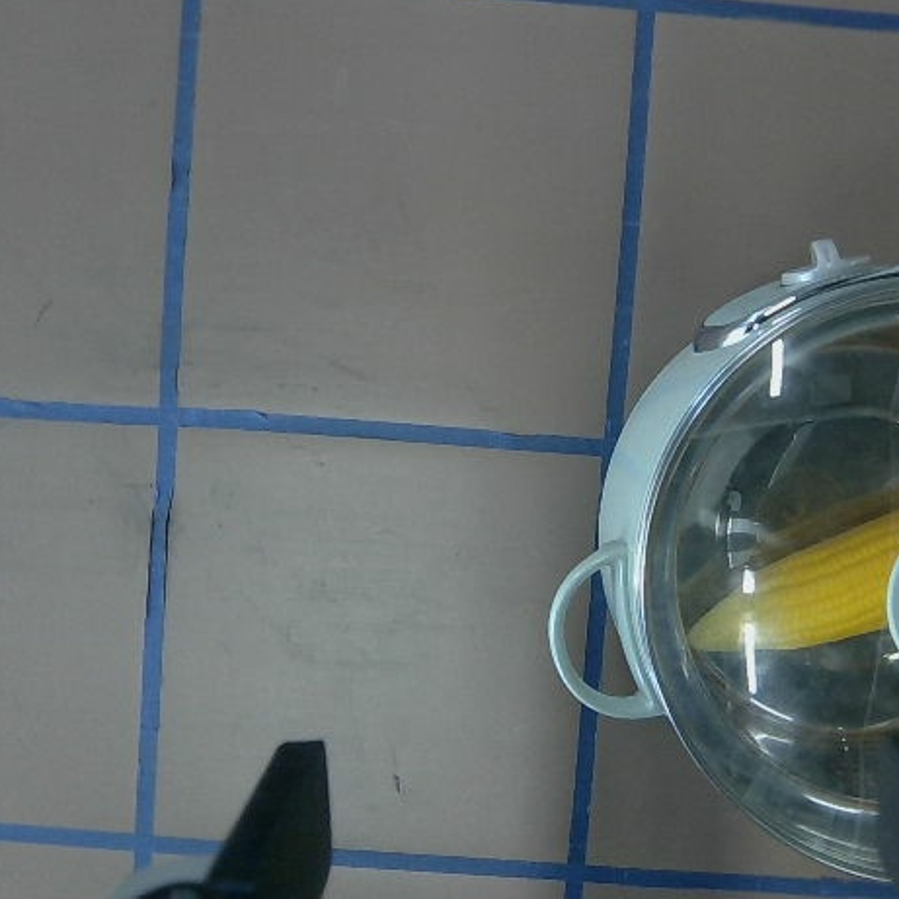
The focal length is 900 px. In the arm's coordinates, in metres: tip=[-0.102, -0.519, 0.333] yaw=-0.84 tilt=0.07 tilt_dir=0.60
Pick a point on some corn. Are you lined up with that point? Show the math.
Corn: at (814, 580)
Where the gripper would land: (544, 515)
Offset right in the image ~ 0.120 m
Offset up in the image ~ -0.020 m
Image right, in the arm's axes = (cos(yaw), sin(yaw)) = (cos(-0.84), sin(-0.84)) = (0.667, -0.745)
Image up, in the arm's axes = (-sin(yaw), cos(yaw)) = (0.745, 0.667)
Move = offset right * image right + offset up * image up = 0.120 * (0.667, -0.745) + (-0.020) * (0.745, 0.667) = (0.065, -0.103) m
Target = tip + move = (-0.102, -0.519) + (0.065, -0.103) = (-0.037, -0.622) m
Length of the move = sqrt(0.065**2 + (-0.103)**2) = 0.122 m
Lined up (within 0.02 m)? 0.122 >= 0.02, so no
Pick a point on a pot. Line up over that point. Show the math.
Pot: at (648, 490)
Where the gripper would land: (544, 515)
Offset right in the image ~ 0.038 m
Offset up in the image ~ 0.026 m
Image right, in the arm's axes = (cos(yaw), sin(yaw)) = (cos(-0.84), sin(-0.84)) = (0.667, -0.745)
Image up, in the arm's axes = (-sin(yaw), cos(yaw)) = (0.745, 0.667)
Move = offset right * image right + offset up * image up = 0.038 * (0.667, -0.745) + 0.026 * (0.745, 0.667) = (0.045, -0.011) m
Target = tip + move = (-0.102, -0.519) + (0.045, -0.011) = (-0.057, -0.530) m
Length of the move = sqrt(0.045**2 + (-0.011)**2) = 0.046 m
Lined up to begin with (within 0.02 m)? 0.046 >= 0.02, so no
